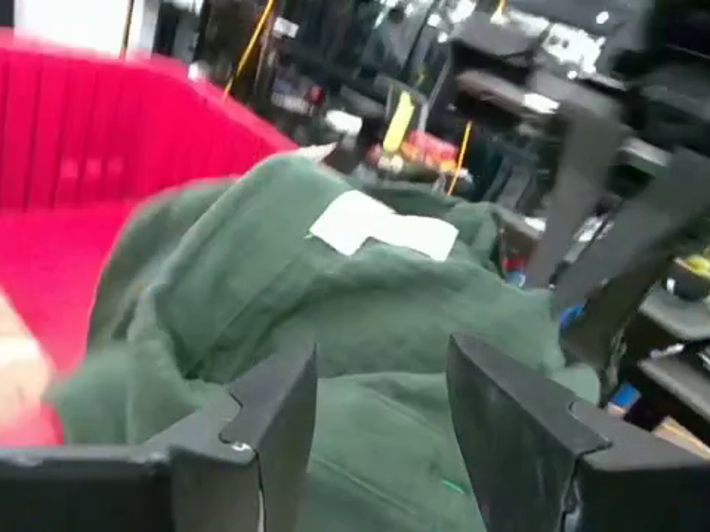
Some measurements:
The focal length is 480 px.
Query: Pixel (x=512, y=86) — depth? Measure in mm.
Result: Relative to the camera, pixel (x=512, y=86) sits at a depth of 204 mm.
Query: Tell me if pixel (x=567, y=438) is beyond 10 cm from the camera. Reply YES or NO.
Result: NO.
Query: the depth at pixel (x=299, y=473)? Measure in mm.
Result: Seen from the camera, pixel (x=299, y=473) lies at a depth of 83 mm.
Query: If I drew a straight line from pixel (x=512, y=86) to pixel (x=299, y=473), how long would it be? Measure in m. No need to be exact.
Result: Measured point to point, pixel (x=512, y=86) and pixel (x=299, y=473) are 0.18 m apart.
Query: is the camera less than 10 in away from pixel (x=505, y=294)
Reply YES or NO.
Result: YES.
